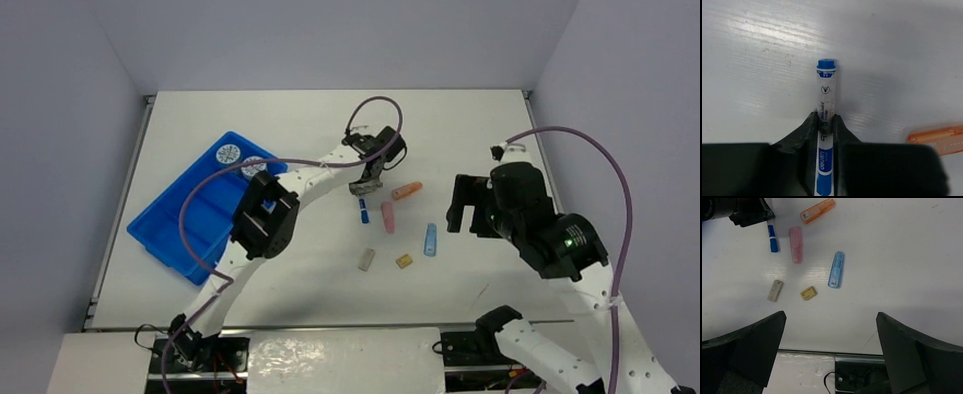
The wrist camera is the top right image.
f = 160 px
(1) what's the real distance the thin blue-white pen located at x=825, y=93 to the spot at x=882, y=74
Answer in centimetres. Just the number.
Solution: 5
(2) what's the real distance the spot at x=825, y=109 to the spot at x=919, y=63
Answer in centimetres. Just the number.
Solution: 9
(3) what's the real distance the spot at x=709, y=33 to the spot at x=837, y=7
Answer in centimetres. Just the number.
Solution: 10
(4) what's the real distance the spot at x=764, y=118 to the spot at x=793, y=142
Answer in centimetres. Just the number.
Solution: 8
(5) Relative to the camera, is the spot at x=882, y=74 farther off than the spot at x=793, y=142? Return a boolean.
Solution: true
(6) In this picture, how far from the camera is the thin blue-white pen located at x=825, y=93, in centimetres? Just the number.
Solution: 13
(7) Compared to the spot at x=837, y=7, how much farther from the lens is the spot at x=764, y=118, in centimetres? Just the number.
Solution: 3
